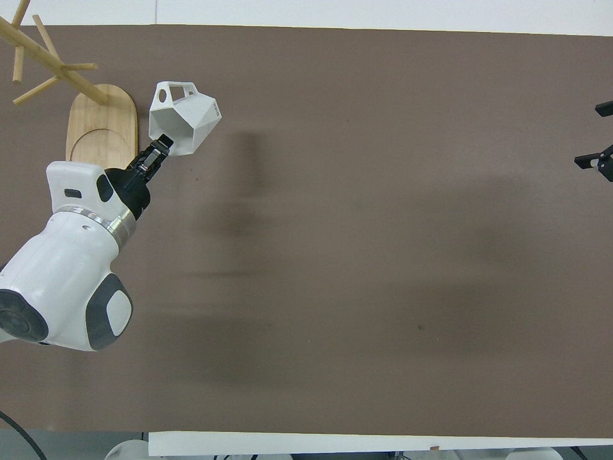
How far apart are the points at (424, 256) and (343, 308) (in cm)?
18.7
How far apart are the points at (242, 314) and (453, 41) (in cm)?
69.0
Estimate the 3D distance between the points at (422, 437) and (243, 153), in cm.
64.8
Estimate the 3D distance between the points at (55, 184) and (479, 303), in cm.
71.6
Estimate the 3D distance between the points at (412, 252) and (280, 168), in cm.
30.8
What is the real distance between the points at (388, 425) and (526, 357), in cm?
29.5
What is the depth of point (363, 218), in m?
0.854
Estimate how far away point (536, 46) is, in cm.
88.5
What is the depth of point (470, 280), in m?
0.848
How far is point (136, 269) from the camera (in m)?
0.840
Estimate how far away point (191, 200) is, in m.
0.856
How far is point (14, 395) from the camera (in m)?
0.818
